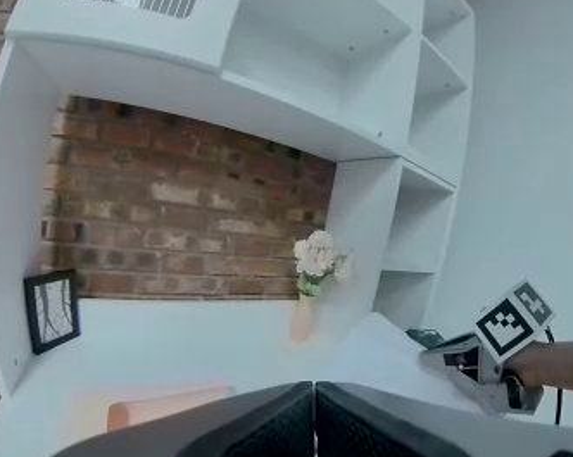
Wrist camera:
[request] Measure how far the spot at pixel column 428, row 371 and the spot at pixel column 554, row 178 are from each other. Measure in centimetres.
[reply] 87.3 centimetres
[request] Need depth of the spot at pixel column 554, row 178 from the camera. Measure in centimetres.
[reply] 63.8 centimetres
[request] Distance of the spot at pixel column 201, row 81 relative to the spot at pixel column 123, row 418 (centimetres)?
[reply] 51.5 centimetres
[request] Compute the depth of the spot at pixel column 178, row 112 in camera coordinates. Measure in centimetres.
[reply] 54.0 centimetres
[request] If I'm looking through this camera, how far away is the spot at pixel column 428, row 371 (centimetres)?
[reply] 33.2 centimetres
